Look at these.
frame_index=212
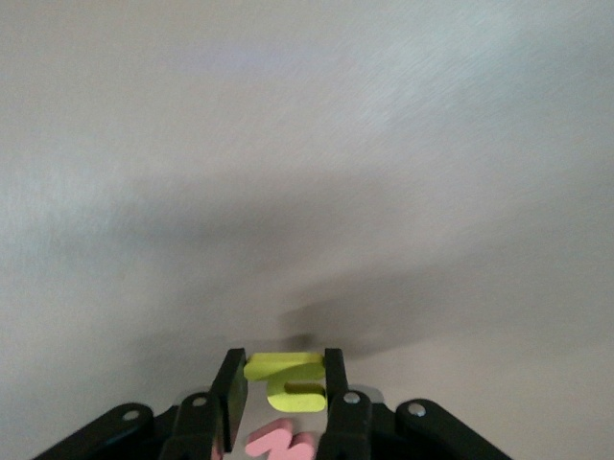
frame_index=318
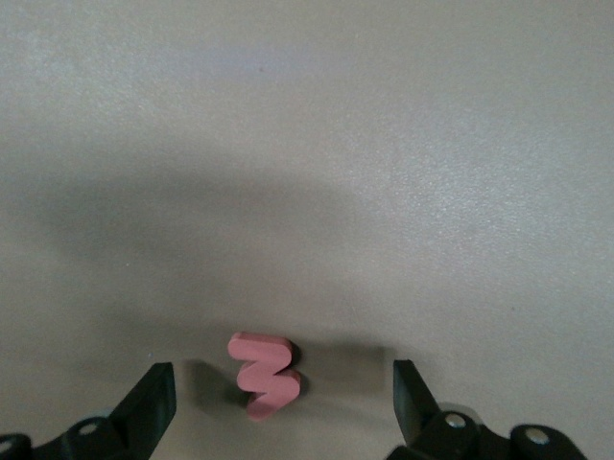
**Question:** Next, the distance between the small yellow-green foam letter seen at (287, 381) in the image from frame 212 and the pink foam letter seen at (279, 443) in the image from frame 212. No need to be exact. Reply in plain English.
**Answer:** A string stretched from the small yellow-green foam letter seen at (287, 381) in the image from frame 212 to the pink foam letter seen at (279, 443) in the image from frame 212 would measure 0.06 m.

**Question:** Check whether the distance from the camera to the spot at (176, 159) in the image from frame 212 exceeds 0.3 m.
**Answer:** no

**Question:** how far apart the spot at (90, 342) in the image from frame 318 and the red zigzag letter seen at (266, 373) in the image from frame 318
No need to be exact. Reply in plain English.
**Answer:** Measured in 3D, the distance from the spot at (90, 342) in the image from frame 318 to the red zigzag letter seen at (266, 373) in the image from frame 318 is 0.08 m.

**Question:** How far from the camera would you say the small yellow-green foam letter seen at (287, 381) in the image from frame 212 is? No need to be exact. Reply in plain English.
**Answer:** In camera coordinates, the small yellow-green foam letter seen at (287, 381) in the image from frame 212 has a depth of 0.15 m.

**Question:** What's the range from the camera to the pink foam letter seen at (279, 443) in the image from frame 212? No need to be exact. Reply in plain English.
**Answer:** The estimated depth of the pink foam letter seen at (279, 443) in the image from frame 212 from the camera is 0.19 m.

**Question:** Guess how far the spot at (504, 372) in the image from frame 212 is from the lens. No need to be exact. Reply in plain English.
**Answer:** The spot at (504, 372) in the image from frame 212 is at a depth of 0.19 m.

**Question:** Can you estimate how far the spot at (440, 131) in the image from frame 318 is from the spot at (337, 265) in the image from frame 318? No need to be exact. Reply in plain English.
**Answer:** As the crow flies, the spot at (337, 265) in the image from frame 318 to the spot at (440, 131) in the image from frame 318 is 0.07 m.

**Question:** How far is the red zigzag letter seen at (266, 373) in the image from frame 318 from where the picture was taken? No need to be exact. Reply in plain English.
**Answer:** As far as I can tell, the red zigzag letter seen at (266, 373) in the image from frame 318 is 0.15 m from the camera.

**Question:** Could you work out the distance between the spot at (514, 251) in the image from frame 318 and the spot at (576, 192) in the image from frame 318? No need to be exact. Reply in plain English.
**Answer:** The 3D distance between the spot at (514, 251) in the image from frame 318 and the spot at (576, 192) in the image from frame 318 comes to 0.03 m.

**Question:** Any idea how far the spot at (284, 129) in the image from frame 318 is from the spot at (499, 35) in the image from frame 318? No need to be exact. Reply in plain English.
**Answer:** A straight line from the spot at (284, 129) in the image from frame 318 to the spot at (499, 35) in the image from frame 318 would be 0.09 m long.

